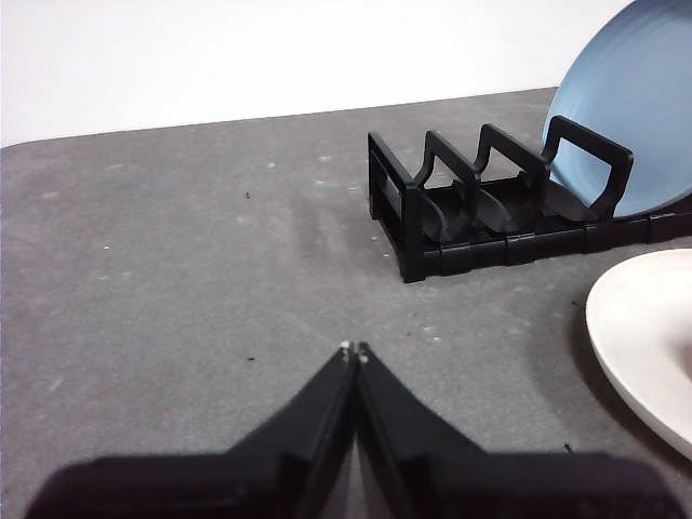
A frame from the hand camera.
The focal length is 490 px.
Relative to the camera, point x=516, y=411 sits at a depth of 25.9 centimetres.
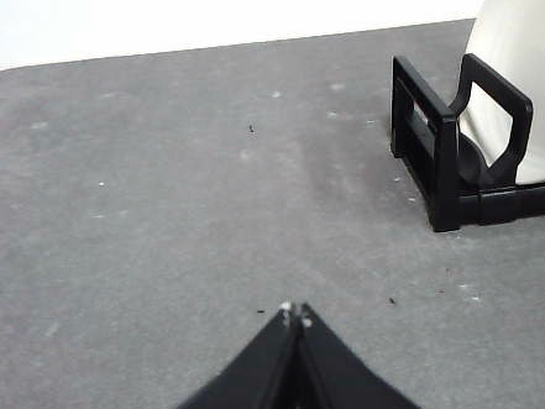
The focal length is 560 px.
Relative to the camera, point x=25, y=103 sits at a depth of 62.3 centimetres.
